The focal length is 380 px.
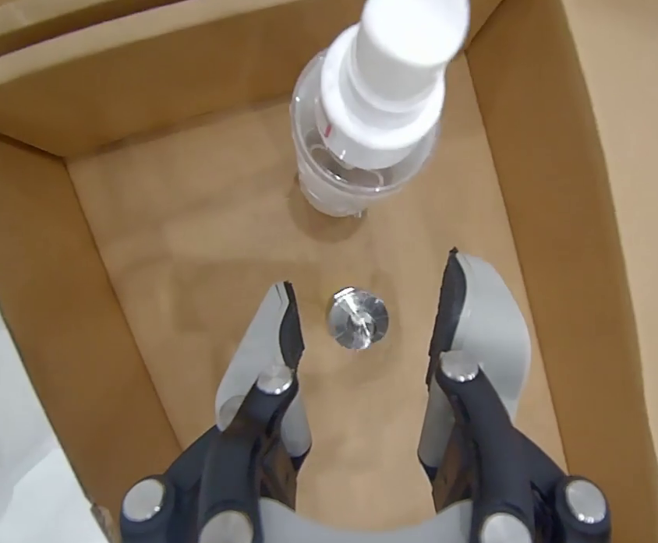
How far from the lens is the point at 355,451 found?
0.663 ft

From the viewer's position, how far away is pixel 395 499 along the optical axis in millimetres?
205

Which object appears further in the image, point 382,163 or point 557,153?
point 557,153

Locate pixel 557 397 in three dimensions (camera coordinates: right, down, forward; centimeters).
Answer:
(13.4, 7.5, 20.0)

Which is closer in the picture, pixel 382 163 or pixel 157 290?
pixel 382 163

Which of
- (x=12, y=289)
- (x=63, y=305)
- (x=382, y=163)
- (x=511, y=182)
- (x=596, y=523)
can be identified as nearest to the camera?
(x=596, y=523)

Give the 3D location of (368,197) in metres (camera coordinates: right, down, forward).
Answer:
(0.011, -0.023, 0.116)

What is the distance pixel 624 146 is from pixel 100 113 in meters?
0.210

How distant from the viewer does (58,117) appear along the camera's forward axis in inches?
5.95

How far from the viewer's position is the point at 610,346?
151 mm

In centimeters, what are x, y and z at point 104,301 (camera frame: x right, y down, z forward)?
(-10.1, 1.4, 18.0)

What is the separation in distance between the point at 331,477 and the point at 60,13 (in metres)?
0.225

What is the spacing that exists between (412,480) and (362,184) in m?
0.181

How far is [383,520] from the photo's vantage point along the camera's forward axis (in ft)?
0.675

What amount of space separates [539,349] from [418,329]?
77 millimetres

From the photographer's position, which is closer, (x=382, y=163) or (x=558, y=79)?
(x=382, y=163)

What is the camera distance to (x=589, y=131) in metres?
0.132

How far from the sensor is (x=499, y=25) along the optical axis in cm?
15.7

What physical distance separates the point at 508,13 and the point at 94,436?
0.237 metres

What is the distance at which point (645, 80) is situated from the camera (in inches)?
5.61

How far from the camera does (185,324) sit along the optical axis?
0.633 ft

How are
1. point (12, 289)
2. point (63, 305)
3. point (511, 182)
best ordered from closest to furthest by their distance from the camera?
point (12, 289), point (63, 305), point (511, 182)
